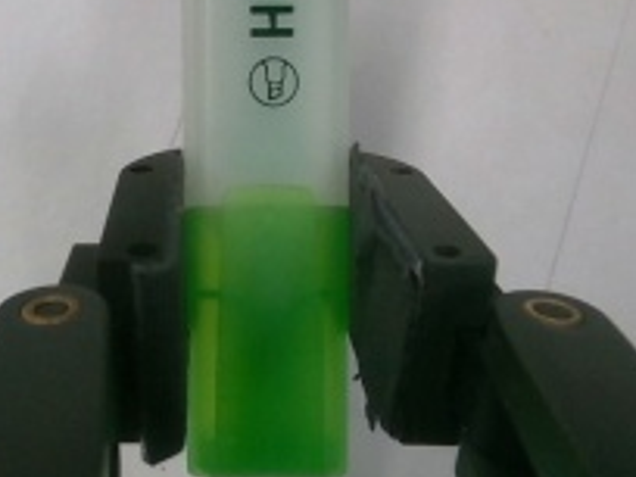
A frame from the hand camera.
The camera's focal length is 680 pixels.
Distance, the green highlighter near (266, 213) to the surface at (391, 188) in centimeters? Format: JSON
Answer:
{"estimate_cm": 2.0}
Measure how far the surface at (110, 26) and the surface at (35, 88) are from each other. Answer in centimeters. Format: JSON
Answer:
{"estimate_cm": 2.6}
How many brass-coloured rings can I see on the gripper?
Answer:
There are two brass-coloured rings, one on each side.
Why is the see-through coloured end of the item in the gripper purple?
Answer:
It's green, not purple.
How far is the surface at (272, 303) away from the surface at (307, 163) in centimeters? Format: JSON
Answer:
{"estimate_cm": 1.9}
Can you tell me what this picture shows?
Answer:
A dark two-fingered gripper holds a pen-like object with a whitish body and a translucent green end above a pale surface.
